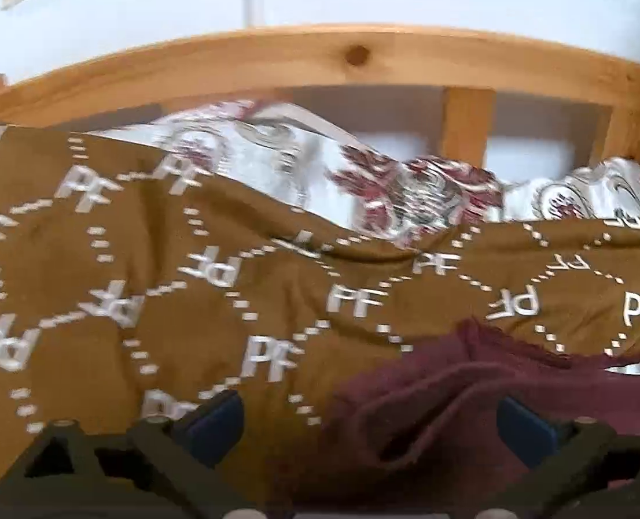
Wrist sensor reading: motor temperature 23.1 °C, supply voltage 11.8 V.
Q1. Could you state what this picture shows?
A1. The picture shows patterned fabrics and a maroon cloth in front of a wooden frame, viewed from behind a pair of gripper fingers.

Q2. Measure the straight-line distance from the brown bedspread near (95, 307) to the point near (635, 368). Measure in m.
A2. 0.320

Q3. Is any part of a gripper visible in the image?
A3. Yes, it is.

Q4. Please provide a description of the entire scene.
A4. A brown fabric with white lettering and dashed lines is spread across the view, with a maroon cloth resting on it at the lower right. Behind it lie a white fabric with a dark red and grey ornamental pattern and a curved wooden frame with upright slats. Two dark gripper fingers with blue tips extend into the view from the bottom corners.

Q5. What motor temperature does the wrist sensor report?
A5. The reported motor temperature is 23.1 °C.

